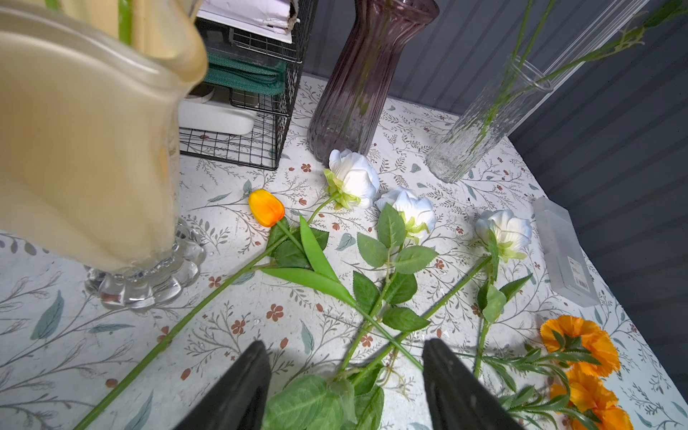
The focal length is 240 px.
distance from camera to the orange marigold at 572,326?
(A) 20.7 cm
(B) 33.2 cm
B
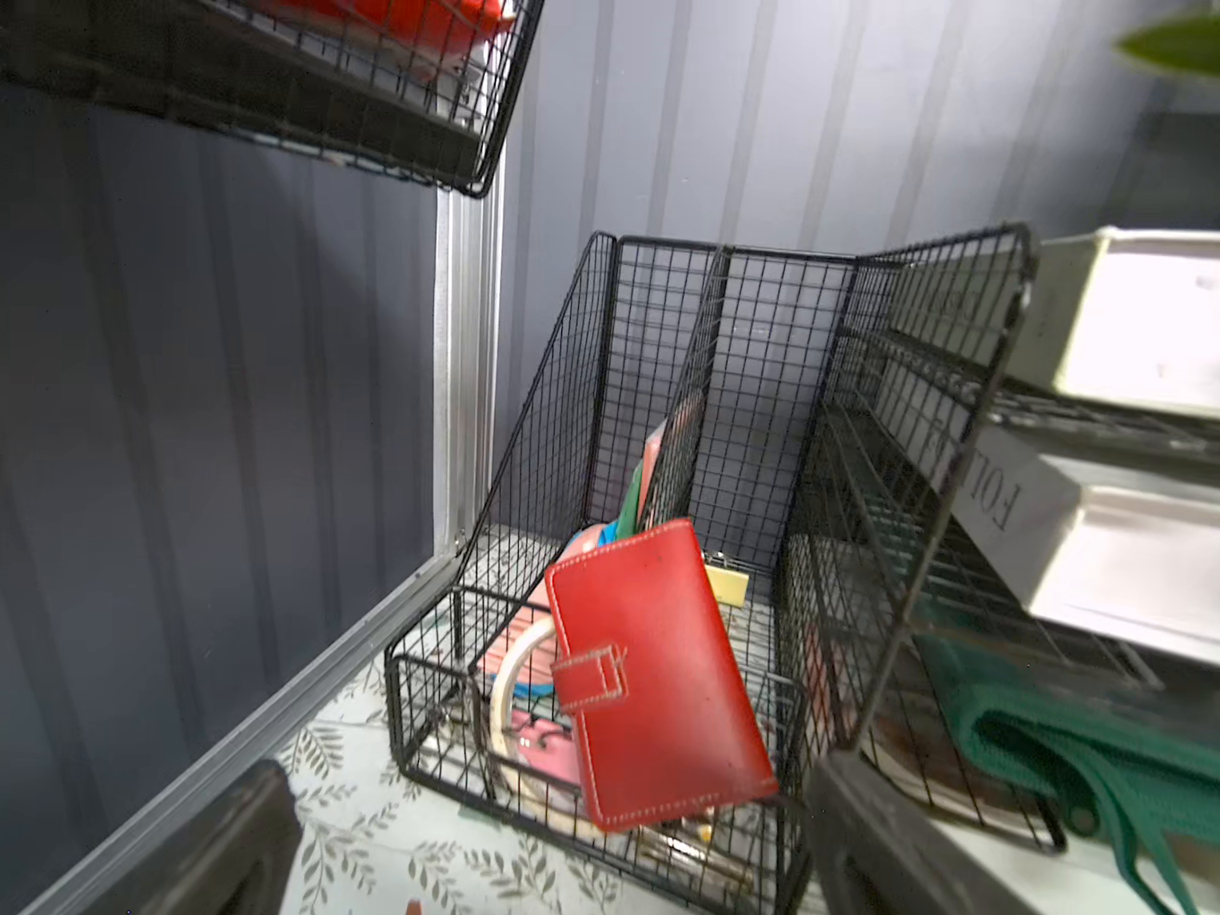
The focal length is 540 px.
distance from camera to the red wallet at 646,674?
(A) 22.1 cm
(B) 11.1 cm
A
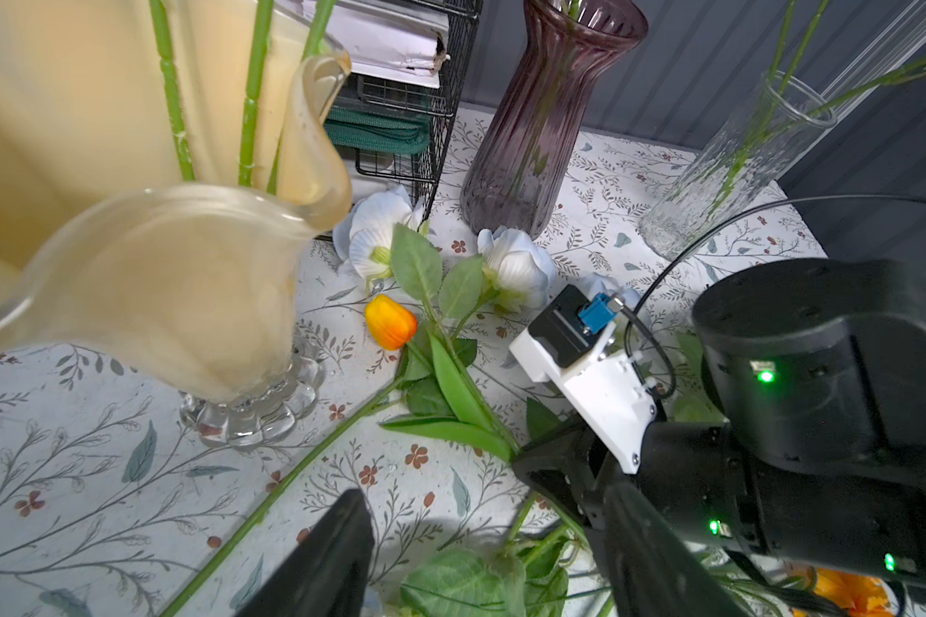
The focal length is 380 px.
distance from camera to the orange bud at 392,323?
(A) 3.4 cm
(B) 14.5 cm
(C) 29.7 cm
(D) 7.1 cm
C
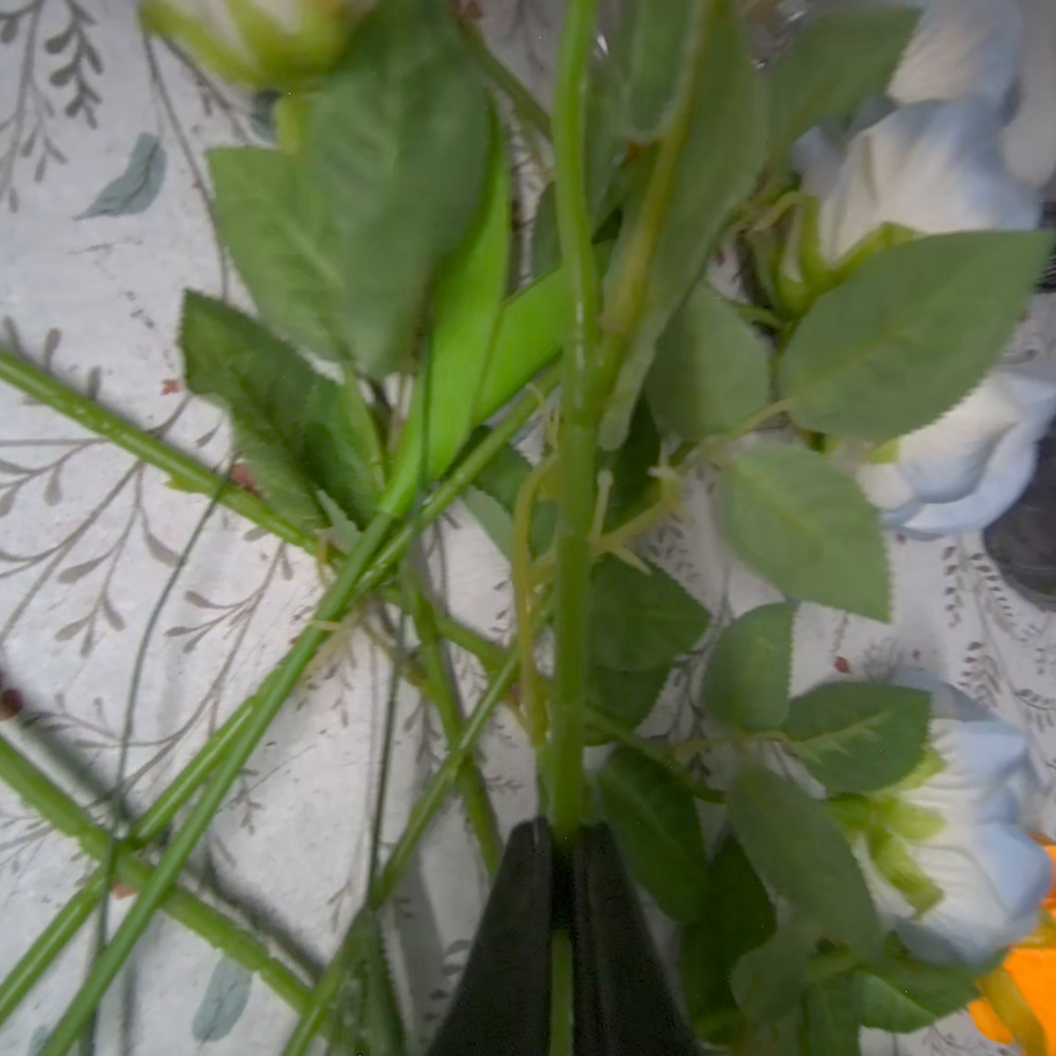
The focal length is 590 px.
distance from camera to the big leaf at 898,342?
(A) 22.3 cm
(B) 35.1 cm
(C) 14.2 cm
C
